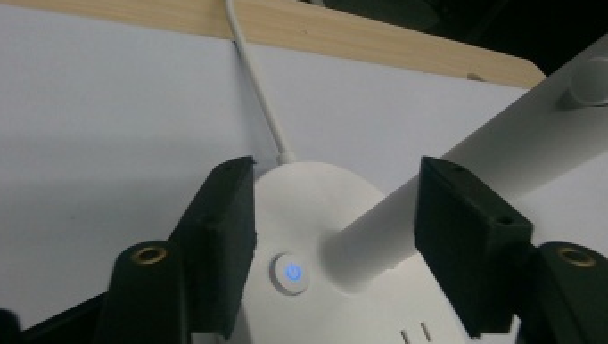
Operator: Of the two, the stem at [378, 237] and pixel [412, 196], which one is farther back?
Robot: Checking the stem at [378, 237] against pixel [412, 196], the farther from the camera turns out to be the stem at [378, 237].
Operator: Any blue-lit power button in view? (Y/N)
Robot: Y.
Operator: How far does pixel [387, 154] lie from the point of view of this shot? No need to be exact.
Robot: As far as I can tell, pixel [387, 154] is 269 mm from the camera.
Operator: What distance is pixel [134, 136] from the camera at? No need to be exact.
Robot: Measured from the camera, pixel [134, 136] is 179 mm away.
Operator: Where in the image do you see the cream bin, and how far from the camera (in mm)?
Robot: I can't tell, because I don't see any cream bin.
